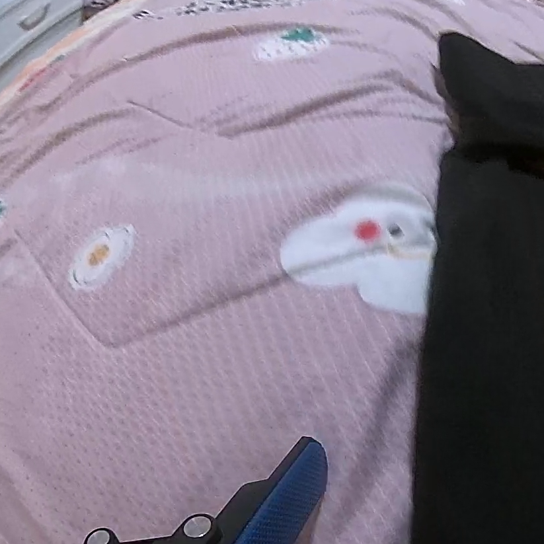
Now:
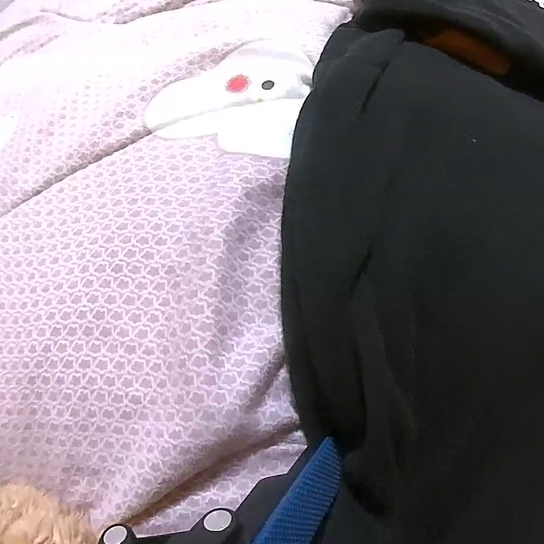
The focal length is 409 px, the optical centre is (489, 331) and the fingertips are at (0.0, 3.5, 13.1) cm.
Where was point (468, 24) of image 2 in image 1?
out of view
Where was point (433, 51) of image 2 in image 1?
[535, 181]
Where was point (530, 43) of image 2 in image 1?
out of view
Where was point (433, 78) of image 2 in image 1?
out of view
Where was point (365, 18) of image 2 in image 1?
[469, 148]
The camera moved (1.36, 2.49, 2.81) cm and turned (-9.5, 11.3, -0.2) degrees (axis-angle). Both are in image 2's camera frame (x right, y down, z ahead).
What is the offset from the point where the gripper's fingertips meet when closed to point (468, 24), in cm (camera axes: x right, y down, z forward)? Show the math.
In image 1: out of view, so can't triangulate
Estimated depth ~ 16.9 cm
Right of the camera ~ -1.1 cm
Down from the camera ~ -16.0 cm
Offset = (right, down, depth) - fingertips = (-1.1, -16.0, 16.9) - (0.0, 3.5, 13.1) = (-1.1, -19.5, 3.8) cm
Is that point where the fingertips would close? no
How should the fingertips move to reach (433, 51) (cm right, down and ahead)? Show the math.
In image 1: (535, 181)
Lens distortion: too large to triangulate
Estimated depth ~ 16.3 cm
Right of the camera ~ -2.7 cm
Down from the camera ~ -13.5 cm
Offset = (right, down, depth) - fingertips = (-2.7, -13.5, 16.3) - (0.0, 3.5, 13.1) = (-2.7, -17.0, 3.2) cm
Is that point where the fingertips would close? no
